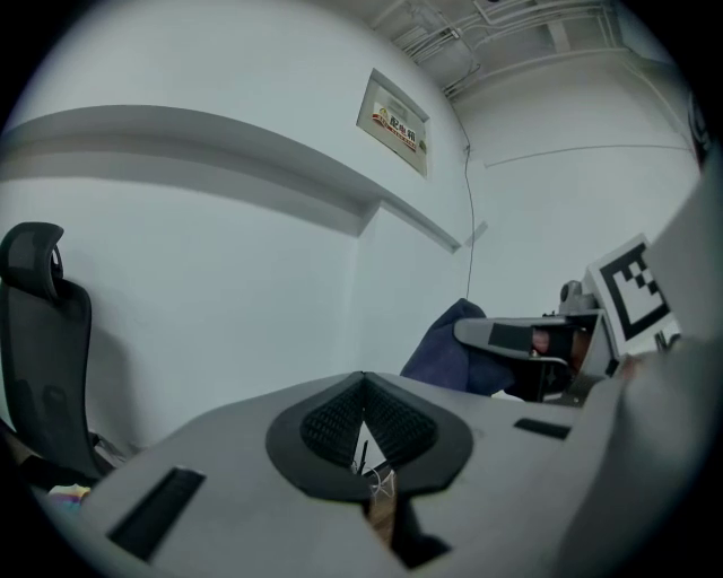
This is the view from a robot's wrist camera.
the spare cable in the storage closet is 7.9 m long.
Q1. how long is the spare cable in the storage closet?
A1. the spare cable is 7.9 m long.

Q2. Compute the depth of the point at column 446, row 348 in camera coordinates. Give it in inches.
A2. 6.0

Q3. Is distance camera to the spot at pixel column 478, row 173 smaller than 30 in?
A3. no

Q4. For this image, is the camera closer to the spot at pixel column 340, row 308 or not, when compared with the spot at pixel column 246, row 281?
A4. no

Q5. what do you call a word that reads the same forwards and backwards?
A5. a palindrome

Q6. Along the viewing direction, how far away is the spot at pixel column 254, row 259, in inches?
A6. 18.8

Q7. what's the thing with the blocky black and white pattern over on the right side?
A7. it's a square fiducial marker, like the ones used for tracking.

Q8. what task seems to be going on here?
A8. handling something with a gripper, though the exact task isn't clear

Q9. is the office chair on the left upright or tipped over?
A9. the chair is standing upright.

